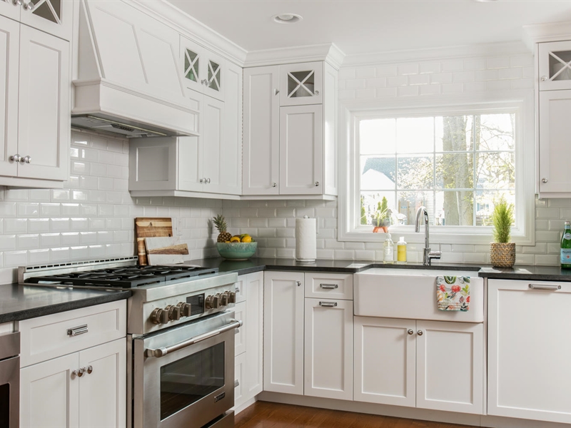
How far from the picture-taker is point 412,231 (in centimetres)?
402

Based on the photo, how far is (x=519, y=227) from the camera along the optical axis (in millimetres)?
3788

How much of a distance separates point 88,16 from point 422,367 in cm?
265

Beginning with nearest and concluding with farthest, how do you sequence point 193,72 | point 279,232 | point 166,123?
1. point 166,123
2. point 193,72
3. point 279,232

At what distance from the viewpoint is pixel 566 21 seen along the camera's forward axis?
3.35m

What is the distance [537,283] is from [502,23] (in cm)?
160

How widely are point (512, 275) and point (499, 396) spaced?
28.2 inches

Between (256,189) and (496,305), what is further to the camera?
(256,189)

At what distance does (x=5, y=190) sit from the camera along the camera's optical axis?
2.52 m

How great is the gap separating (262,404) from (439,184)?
6.60 ft

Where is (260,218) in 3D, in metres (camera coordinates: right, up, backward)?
(-0.20, -0.04, -4.36)

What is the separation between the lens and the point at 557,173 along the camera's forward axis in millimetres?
3421

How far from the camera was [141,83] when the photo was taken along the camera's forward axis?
2.79 meters

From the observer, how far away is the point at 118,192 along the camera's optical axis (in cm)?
325

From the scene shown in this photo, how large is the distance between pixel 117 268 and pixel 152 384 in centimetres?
90

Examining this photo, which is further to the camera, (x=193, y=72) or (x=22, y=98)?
(x=193, y=72)

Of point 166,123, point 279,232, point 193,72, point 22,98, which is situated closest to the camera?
point 22,98

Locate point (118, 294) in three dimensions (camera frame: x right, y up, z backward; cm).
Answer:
(-70, -34, -228)

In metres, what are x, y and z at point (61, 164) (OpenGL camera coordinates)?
(-0.98, 0.22, -2.39)

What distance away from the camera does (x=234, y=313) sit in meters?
3.24

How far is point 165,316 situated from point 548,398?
223 centimetres

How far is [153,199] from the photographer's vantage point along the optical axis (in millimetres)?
3549
